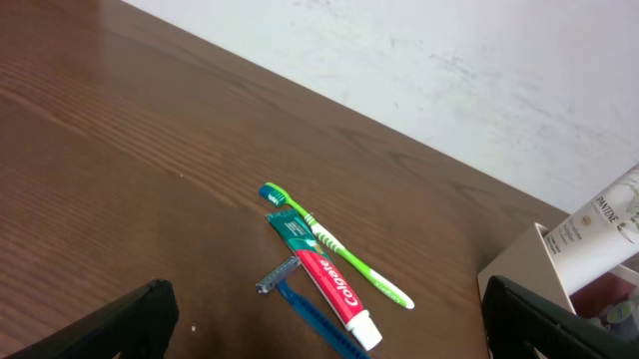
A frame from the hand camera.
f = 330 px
**In a horizontally flipped print of this photo, which half, left or right, should you tell a friend to check for the bottle at (593, 240)?**
left

**Is the bottle at (593, 240) less or more of a hazard to an arm working on the right side of the view than to one on the left?**
more

